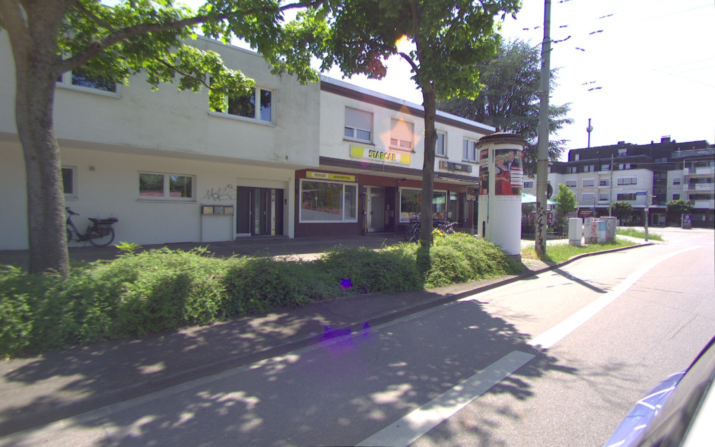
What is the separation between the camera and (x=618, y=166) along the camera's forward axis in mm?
69770

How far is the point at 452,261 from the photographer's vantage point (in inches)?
343

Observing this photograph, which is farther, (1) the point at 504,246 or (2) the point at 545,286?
(1) the point at 504,246

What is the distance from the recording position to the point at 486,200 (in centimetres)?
1236

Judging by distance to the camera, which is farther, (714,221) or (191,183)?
(714,221)

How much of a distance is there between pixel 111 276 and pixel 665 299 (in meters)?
9.49

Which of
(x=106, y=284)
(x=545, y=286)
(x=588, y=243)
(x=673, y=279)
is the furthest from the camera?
(x=588, y=243)

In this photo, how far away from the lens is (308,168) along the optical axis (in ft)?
57.2

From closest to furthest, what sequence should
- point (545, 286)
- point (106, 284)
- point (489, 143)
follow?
point (106, 284), point (545, 286), point (489, 143)

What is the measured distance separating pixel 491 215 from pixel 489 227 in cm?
39

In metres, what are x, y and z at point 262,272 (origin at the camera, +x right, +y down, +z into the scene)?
(-1.49, 0.84, 6.09)

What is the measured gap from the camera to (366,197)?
21049mm

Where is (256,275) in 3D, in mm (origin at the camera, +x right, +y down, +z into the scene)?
(-1536, 863, 5869)

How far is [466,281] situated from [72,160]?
12.3 meters

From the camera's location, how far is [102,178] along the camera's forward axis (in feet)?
40.1

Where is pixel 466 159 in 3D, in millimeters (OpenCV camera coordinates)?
(6774, -3398, 22076)

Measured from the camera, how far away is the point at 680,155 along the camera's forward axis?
6765 cm

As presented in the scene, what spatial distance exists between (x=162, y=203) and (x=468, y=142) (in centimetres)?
1712

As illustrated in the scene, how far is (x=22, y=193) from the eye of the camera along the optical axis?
35.9ft

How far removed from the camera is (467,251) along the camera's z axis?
947 centimetres

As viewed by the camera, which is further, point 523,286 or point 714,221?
point 714,221

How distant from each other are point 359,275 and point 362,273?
0.44ft

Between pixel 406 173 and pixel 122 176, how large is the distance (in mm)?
12304
